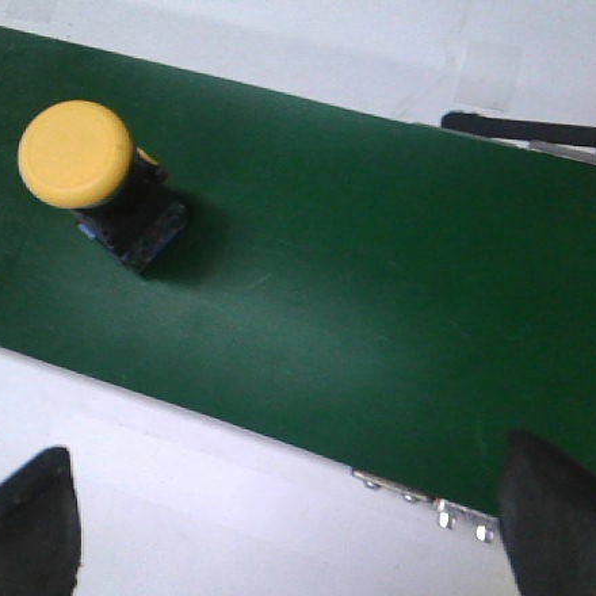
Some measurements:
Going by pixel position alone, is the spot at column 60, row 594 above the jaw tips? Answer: No.
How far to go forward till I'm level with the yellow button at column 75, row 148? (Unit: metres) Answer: The along-axis distance from the fingertips to the yellow button at column 75, row 148 works out to 0.111 m.
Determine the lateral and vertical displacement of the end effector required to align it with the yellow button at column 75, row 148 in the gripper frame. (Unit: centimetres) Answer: Aligning the claw with the yellow button at column 75, row 148 in the gripper's own frame takes 6.7 cm to the left and 4.5 cm up.
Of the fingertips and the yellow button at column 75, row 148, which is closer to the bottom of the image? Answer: The fingertips are closer to the bottom edge than the yellow button at column 75, row 148.
